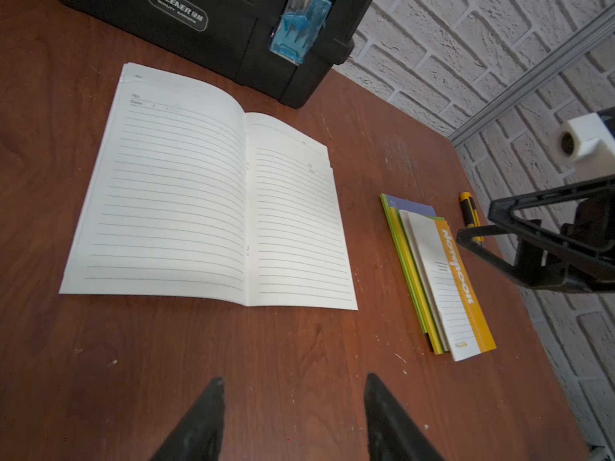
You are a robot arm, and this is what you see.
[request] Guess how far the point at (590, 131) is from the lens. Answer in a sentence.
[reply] Seen from the camera, the point at (590, 131) lies at a depth of 0.236m.
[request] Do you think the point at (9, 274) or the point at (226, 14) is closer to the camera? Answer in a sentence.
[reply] Weighing the point at (9, 274) against the point at (226, 14) for camera distance, the nearer is the point at (9, 274).
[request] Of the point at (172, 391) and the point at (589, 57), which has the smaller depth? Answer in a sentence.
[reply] Out of the point at (172, 391) and the point at (589, 57), closest to the camera is the point at (172, 391).
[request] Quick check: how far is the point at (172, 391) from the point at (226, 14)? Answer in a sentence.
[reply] The real-world distance between the point at (172, 391) and the point at (226, 14) is approximately 0.355m.
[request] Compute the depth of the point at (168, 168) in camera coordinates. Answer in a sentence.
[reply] By my estimate, the point at (168, 168) is 0.250m from the camera.
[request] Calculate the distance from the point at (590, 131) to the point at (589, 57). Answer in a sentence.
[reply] distance from the point at (590, 131) to the point at (589, 57) is roughly 0.625m
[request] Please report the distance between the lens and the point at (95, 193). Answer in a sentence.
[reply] Measured from the camera, the point at (95, 193) is 0.211m away.
